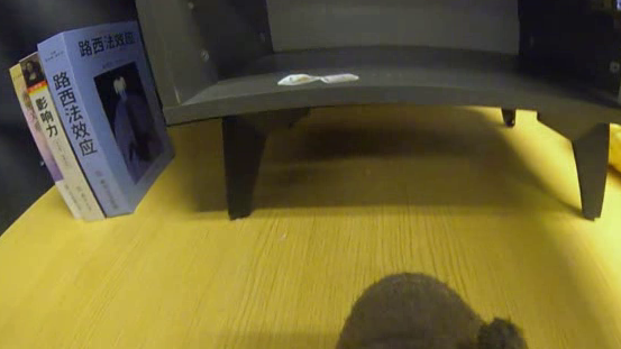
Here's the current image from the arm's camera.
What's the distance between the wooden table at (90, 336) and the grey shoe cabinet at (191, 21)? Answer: They're about 28.3 centimeters apart.
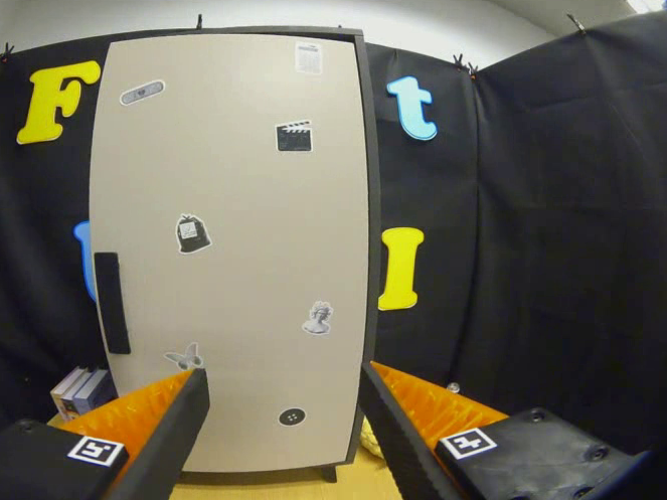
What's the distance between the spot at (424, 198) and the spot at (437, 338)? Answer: They're about 61.3 centimeters apart.
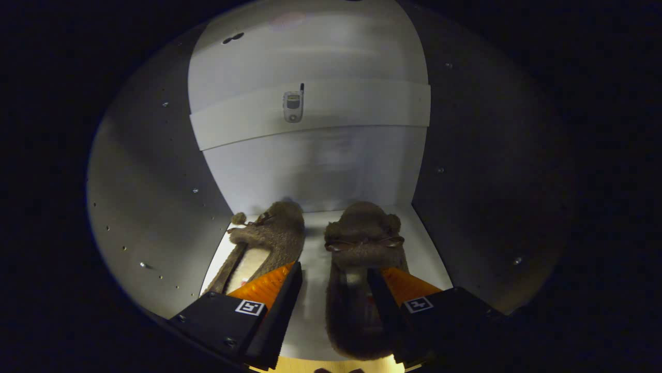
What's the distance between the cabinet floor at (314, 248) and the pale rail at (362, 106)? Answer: They're about 22.2 centimeters apart.
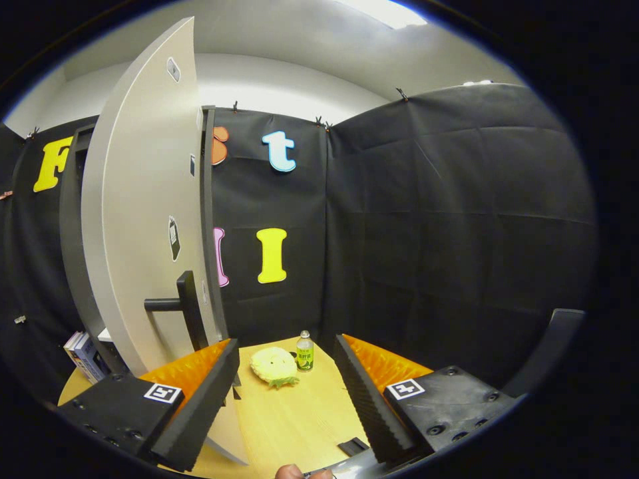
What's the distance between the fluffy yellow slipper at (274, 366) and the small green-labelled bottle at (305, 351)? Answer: They're about 12.5 centimeters apart.
